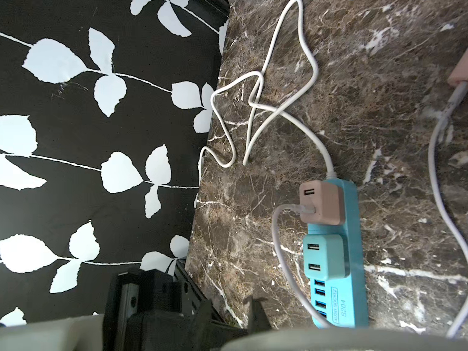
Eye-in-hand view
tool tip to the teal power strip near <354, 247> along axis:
4.5 inches.
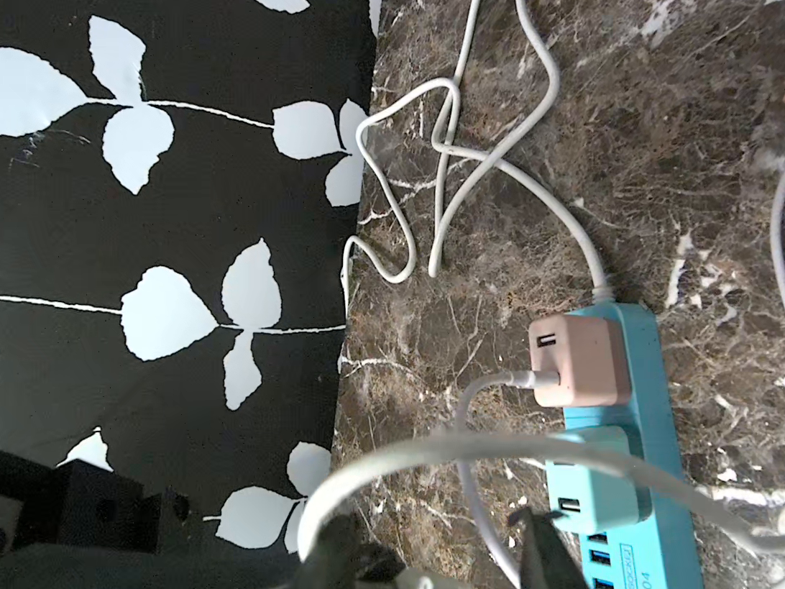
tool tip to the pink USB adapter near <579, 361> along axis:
4.8 inches.
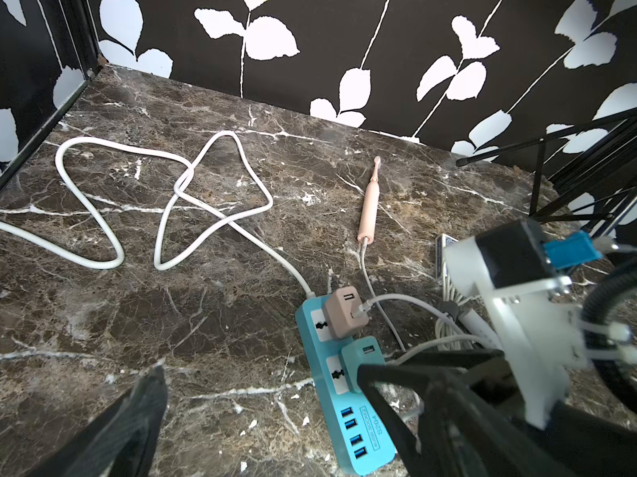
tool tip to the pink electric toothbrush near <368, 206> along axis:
14.4 inches.
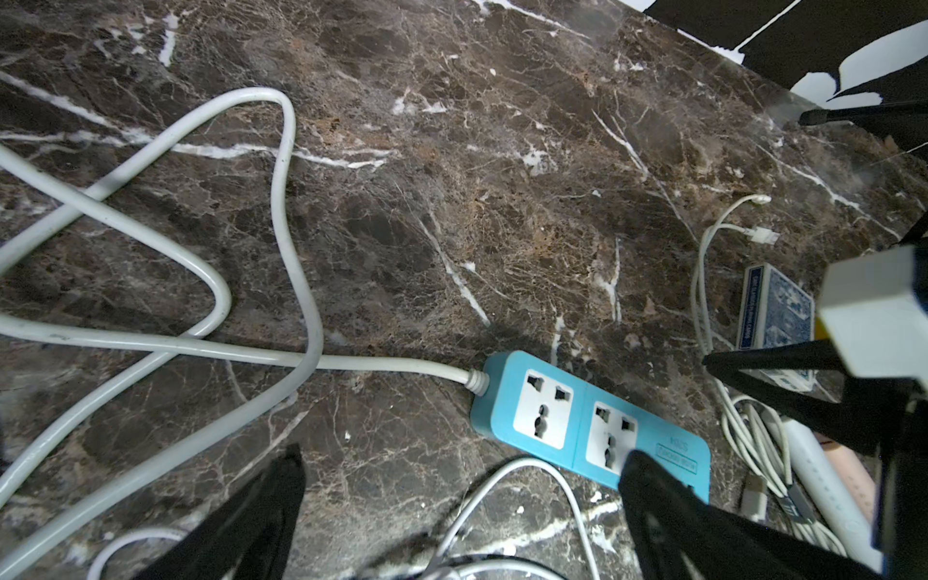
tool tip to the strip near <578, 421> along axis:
2.9 inches.
